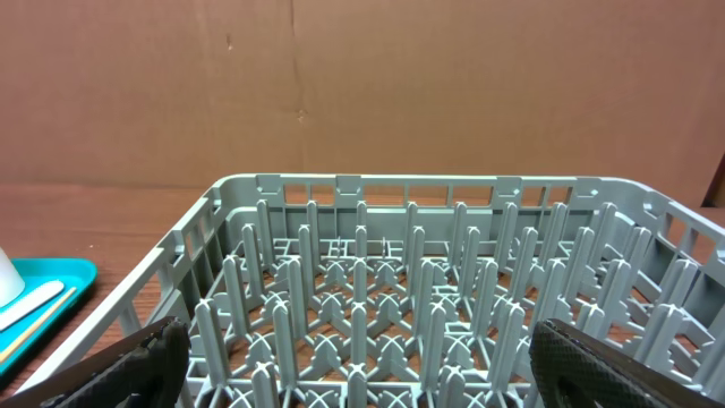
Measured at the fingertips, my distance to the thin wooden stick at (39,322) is 397 mm.
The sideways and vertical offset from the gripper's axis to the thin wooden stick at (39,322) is 302 mm to the left and 173 mm down.
